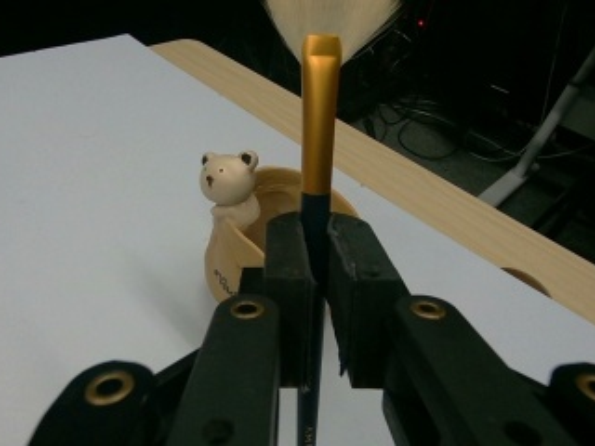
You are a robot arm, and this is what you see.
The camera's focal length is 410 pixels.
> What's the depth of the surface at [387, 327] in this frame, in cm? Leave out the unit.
7.1
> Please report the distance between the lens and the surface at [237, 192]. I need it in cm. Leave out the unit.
19.1
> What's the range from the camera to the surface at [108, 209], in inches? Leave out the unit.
11.8
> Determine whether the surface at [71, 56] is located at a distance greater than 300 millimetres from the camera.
yes
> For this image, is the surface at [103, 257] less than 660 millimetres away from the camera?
yes
